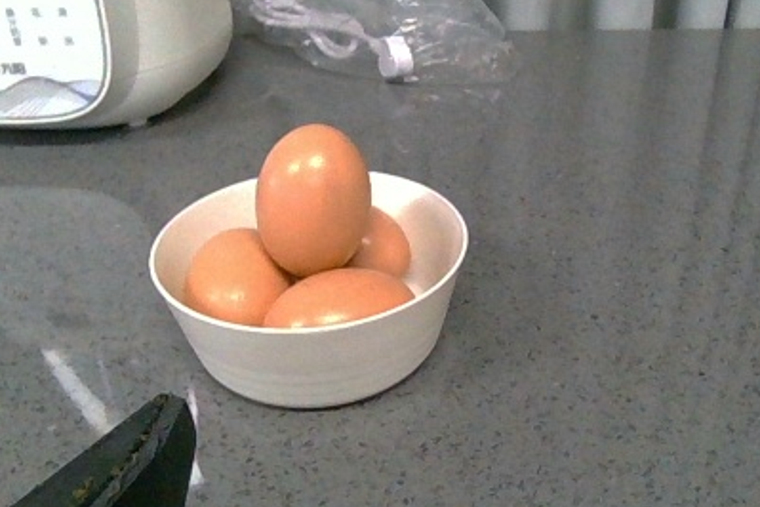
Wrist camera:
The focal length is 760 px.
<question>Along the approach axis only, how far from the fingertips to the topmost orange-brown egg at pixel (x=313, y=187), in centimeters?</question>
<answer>16.2 centimeters</answer>
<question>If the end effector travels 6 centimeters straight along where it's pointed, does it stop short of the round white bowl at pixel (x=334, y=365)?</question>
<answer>Yes</answer>
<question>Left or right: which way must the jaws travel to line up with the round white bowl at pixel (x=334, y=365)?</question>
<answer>Left</answer>
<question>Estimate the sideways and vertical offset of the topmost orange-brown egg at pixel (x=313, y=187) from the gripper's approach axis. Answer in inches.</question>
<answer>Left: 1.9 inches and down: 1.7 inches</answer>
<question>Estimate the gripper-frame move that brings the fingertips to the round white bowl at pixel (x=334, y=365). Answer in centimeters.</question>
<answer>Left: 3.9 centimeters, down: 8.9 centimeters and forward: 12.1 centimeters</answer>
